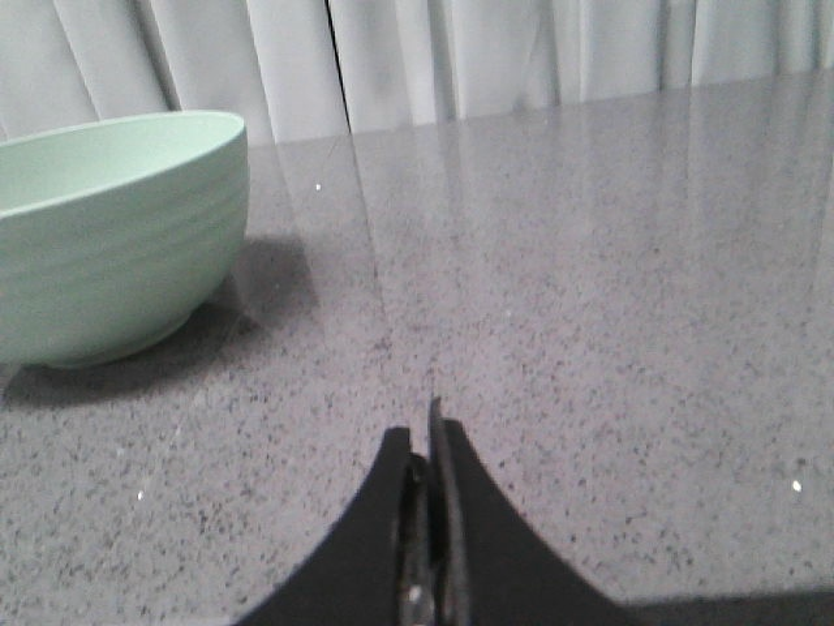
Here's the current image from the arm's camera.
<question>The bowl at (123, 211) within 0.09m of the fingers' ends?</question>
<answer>nope</answer>
